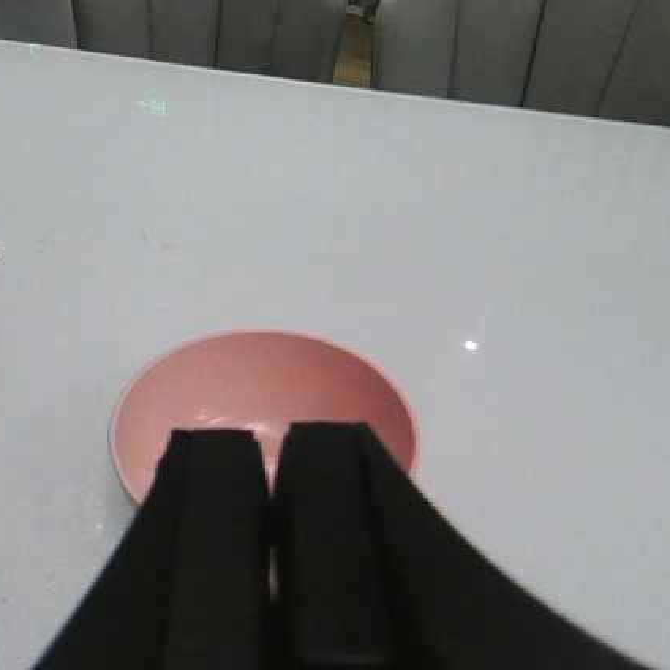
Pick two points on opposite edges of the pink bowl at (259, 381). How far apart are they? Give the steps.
Actual span: about 13.6 cm
Opposite edges: (113, 424), (399, 393)
Span in the image = sqrt((399 - 113)^2 + (424 - 393)^2) = 288 px
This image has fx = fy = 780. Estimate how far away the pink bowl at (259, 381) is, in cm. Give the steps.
Depth = focal length * actual span / span in the image = 780 * 13.6 / 288 = 36.8 cm
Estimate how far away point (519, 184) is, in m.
0.692
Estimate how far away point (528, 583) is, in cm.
34.9
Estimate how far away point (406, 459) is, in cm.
32.7
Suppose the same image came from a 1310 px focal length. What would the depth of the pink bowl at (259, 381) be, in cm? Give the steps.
Depth = focal length * actual span / span in the image = 1310 * 13.6 / 288 = 61.9 cm
